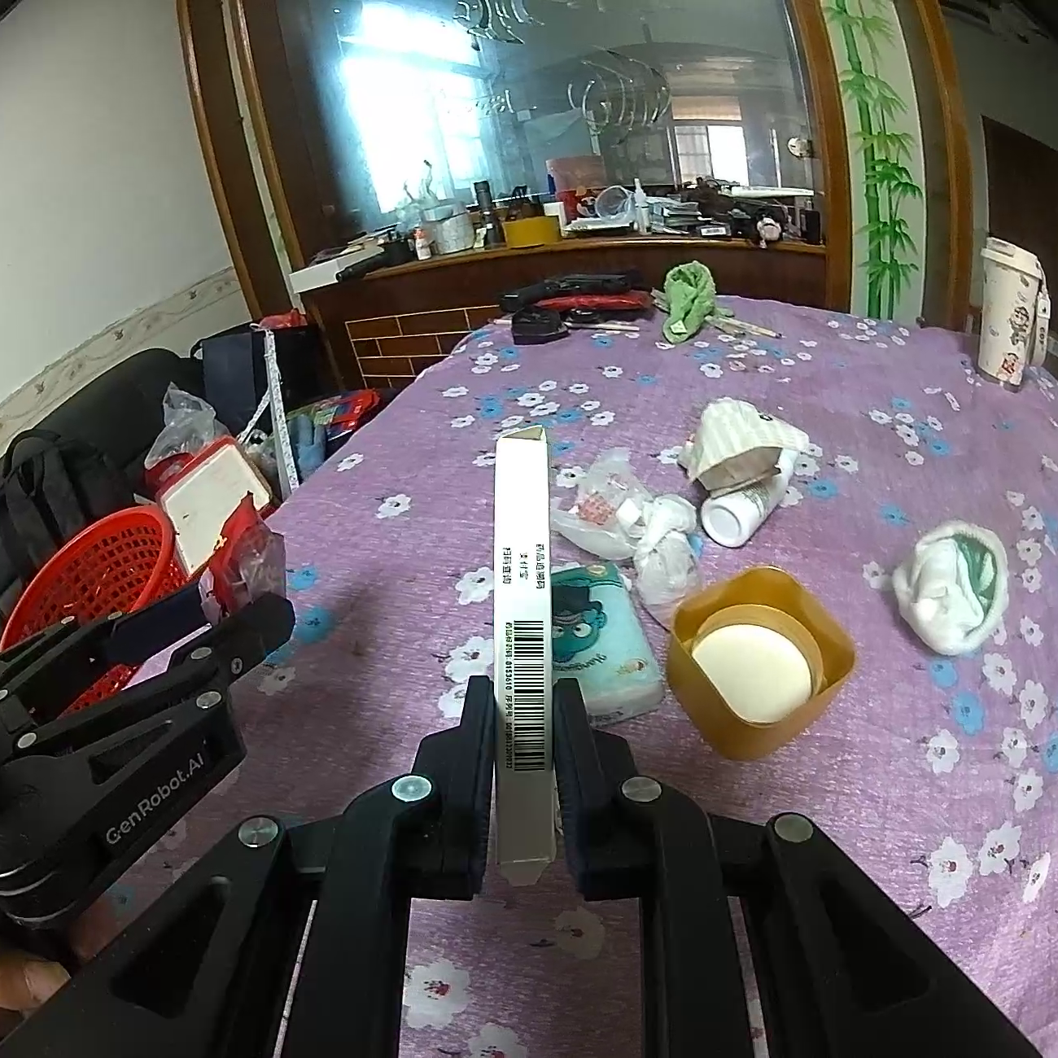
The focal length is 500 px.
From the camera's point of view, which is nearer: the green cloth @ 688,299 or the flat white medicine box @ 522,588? flat white medicine box
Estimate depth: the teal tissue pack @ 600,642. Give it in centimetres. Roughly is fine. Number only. 20
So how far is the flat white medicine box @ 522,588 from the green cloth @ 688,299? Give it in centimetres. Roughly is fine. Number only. 56
